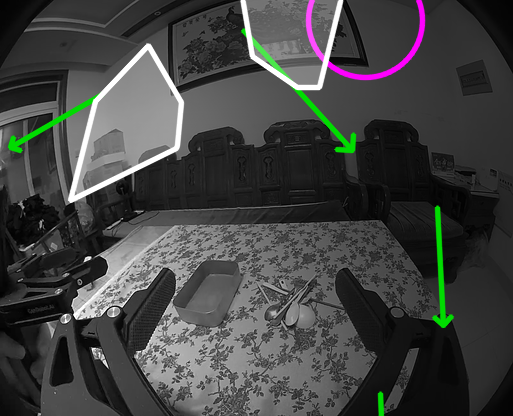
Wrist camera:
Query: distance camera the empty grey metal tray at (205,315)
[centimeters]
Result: 38.6 centimeters
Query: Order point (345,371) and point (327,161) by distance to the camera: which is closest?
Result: Point (345,371)
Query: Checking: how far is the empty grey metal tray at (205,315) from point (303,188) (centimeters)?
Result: 126.0 centimeters
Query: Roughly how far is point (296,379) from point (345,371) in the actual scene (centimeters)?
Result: 9.1 centimeters
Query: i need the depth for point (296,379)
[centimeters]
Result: 25.6 centimeters
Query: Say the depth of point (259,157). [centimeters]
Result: 153.4 centimeters
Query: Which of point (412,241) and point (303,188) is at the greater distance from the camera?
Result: Point (303,188)
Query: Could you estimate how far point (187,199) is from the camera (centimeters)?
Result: 175.7 centimeters
